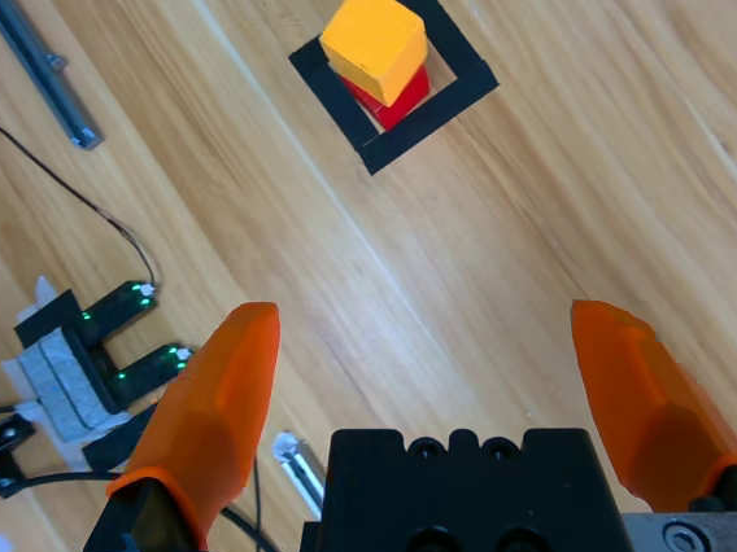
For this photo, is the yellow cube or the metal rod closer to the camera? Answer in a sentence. The yellow cube is closest.
